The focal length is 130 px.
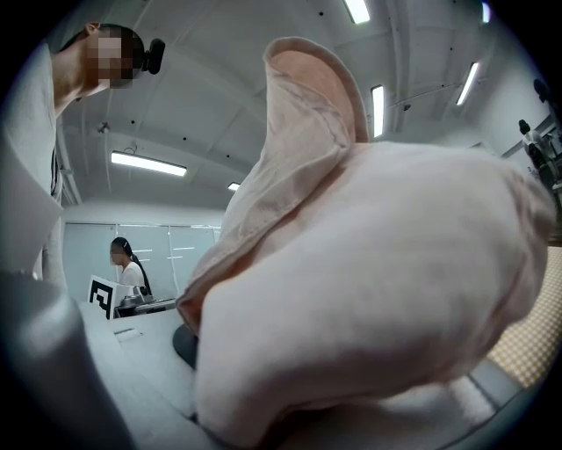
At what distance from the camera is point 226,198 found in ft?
12.61

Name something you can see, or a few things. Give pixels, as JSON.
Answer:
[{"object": "cloth", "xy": [377, 289]}]

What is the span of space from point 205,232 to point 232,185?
52.64 inches

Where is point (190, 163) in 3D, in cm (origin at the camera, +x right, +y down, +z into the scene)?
(-202.9, -139.4, 244.6)

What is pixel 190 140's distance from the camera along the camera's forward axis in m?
2.02

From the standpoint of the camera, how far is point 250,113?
1.96m

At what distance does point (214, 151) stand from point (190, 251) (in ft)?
7.39

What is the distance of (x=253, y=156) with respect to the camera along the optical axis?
10.004 feet

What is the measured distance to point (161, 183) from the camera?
236.2 centimetres

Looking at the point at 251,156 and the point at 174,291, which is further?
the point at 251,156

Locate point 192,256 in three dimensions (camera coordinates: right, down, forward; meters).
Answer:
(-1.921, 0.640, 2.528)

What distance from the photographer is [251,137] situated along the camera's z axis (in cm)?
249.1

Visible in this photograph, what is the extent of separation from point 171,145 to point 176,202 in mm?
1283

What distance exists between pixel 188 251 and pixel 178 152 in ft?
6.79

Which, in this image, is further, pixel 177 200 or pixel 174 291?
pixel 177 200

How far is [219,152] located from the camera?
258.9 centimetres

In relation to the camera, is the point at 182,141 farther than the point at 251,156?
No

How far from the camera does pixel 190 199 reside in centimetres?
290.2
